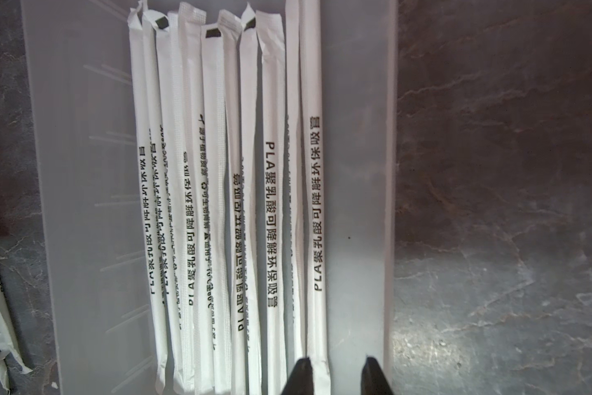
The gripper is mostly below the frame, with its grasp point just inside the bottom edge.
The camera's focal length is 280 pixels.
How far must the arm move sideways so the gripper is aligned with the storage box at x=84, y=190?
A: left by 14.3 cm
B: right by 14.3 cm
A
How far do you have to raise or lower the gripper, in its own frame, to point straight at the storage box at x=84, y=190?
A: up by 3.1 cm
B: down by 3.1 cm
A
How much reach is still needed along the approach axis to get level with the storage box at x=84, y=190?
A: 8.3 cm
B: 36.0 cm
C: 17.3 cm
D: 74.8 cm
A
